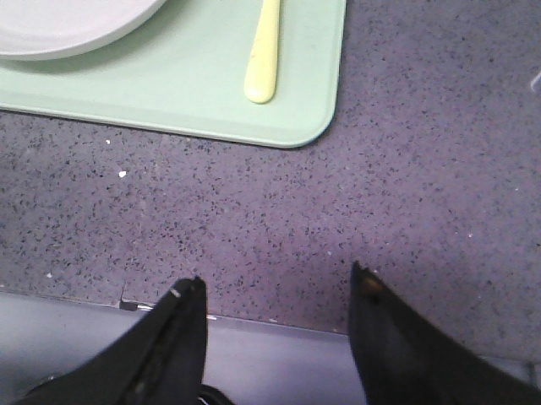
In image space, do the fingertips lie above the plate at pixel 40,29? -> No.
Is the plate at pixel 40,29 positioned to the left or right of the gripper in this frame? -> Pretty sure it's left.
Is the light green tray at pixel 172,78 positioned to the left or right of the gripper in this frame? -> Pretty sure it's left.
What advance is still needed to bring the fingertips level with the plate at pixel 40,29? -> 244 mm ahead.
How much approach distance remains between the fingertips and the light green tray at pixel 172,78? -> Estimated 223 mm.
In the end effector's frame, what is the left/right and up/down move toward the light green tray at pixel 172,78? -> The gripper should go 76 mm to the left and 42 mm up.
